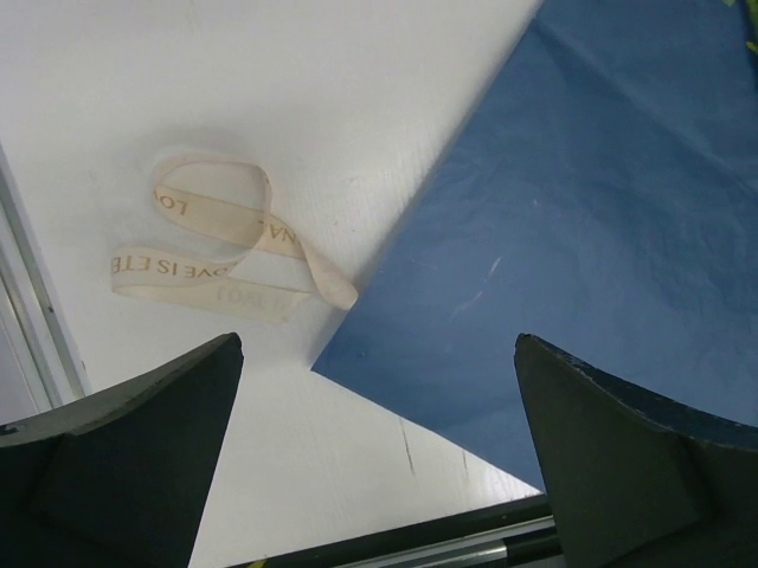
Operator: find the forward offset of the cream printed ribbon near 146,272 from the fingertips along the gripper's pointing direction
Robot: Looks like 101 millimeters.
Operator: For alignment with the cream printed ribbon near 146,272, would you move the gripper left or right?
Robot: Left, that's it.
